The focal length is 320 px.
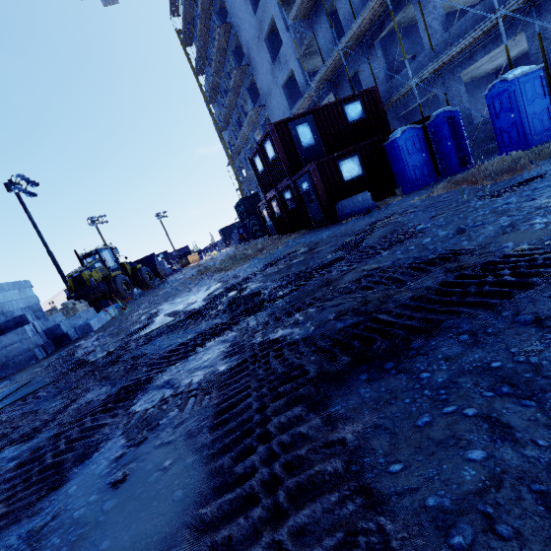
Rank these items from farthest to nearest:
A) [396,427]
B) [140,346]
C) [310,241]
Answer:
1. [310,241]
2. [140,346]
3. [396,427]

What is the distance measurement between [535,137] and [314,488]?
43.4ft

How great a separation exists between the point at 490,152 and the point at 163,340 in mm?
16055

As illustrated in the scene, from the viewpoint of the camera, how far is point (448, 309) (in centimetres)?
233

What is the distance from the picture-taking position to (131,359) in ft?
16.0

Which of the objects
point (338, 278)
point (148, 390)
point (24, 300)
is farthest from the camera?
point (24, 300)

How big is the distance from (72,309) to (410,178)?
1772cm

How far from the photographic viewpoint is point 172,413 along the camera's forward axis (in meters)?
2.49

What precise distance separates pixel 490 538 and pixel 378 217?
888 centimetres

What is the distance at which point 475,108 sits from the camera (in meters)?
20.4

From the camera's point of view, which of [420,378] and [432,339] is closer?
[420,378]

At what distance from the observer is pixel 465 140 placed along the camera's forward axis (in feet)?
39.5

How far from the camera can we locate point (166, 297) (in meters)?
12.6

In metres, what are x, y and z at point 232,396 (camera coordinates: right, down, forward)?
(-0.32, 0.89, 2.26)

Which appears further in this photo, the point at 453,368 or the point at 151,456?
the point at 151,456

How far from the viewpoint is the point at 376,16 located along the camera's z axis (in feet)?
53.8

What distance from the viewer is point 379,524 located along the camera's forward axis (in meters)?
0.97

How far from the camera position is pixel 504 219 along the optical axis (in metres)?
3.89

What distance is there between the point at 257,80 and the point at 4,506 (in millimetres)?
37053

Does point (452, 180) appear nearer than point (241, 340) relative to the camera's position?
No

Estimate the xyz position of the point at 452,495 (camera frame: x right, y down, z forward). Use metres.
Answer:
(0.61, 0.76, 1.07)

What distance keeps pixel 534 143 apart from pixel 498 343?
1186cm

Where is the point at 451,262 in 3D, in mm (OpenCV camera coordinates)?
(1838, -123, 3359)
